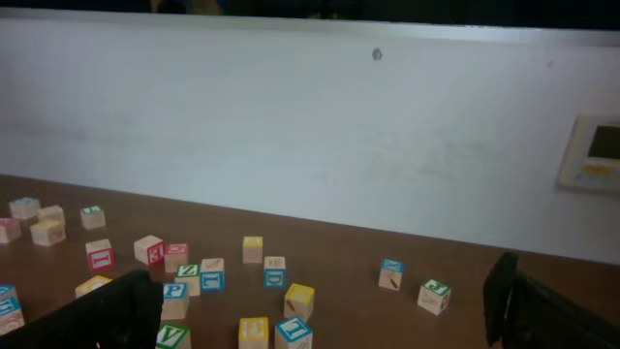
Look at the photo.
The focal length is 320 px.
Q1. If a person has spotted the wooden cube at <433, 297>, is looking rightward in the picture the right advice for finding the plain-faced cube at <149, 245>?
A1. No

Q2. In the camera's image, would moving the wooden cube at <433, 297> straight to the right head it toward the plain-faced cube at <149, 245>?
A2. No

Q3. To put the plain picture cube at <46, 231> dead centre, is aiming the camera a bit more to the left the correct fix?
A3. Yes

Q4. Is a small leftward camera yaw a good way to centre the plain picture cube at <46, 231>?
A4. Yes

